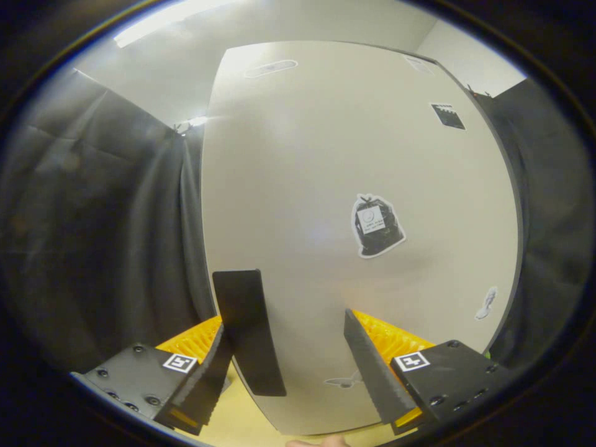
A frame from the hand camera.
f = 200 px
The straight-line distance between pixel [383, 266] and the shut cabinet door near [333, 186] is 80 mm.
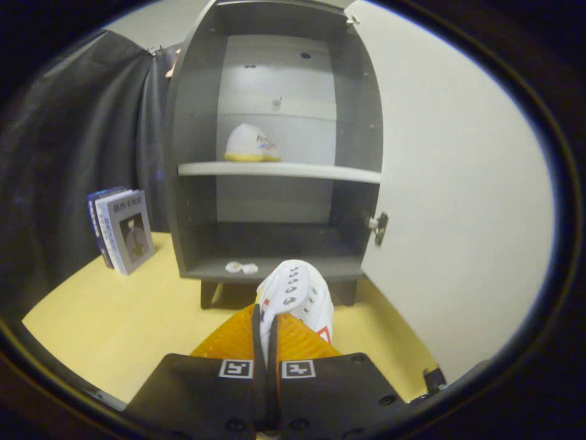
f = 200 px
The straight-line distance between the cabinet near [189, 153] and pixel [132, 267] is 431 mm.
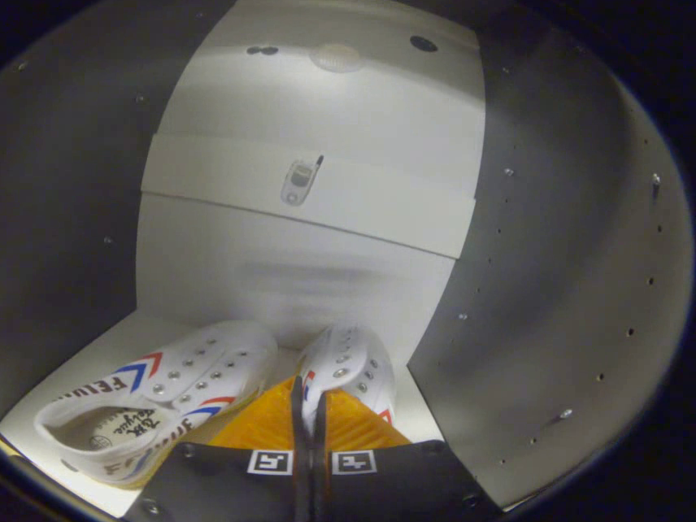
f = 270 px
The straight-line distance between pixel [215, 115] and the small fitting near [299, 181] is 120 mm.
